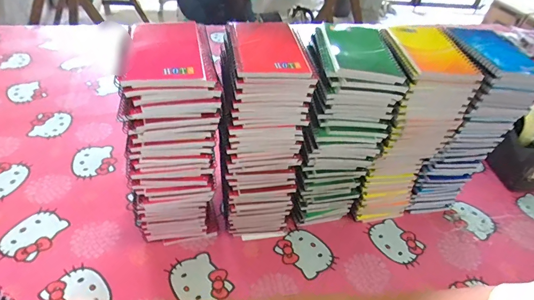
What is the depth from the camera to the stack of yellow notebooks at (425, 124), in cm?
54.0
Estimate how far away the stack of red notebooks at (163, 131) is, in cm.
45.9
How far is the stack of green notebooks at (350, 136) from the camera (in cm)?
52.2
